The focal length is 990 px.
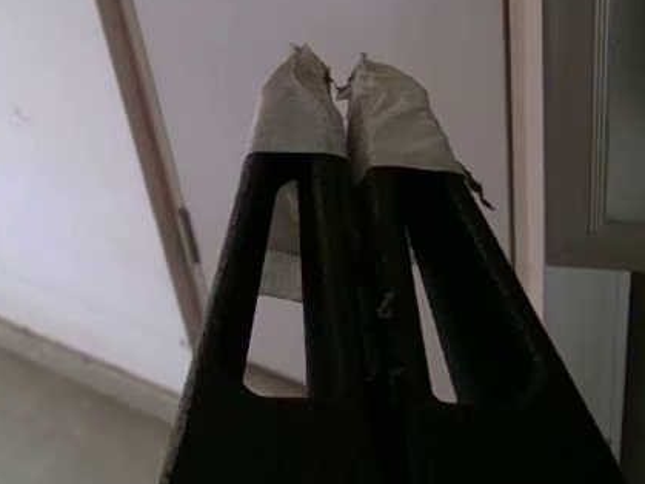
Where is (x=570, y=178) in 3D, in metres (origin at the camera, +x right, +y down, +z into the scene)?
(0.132, -0.036, 0.545)

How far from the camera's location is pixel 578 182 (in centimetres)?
54.5

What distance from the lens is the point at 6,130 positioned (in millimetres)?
1518

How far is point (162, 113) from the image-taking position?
1339 mm

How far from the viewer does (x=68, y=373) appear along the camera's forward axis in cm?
190.5

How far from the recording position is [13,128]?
1.51 m

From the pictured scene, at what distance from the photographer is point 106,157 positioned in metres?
1.42

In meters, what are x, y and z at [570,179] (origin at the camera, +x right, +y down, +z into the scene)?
(0.132, -0.035, 0.545)

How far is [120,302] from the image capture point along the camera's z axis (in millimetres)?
1659

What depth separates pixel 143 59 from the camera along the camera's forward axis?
50.68 inches

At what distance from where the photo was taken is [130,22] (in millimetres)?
1254
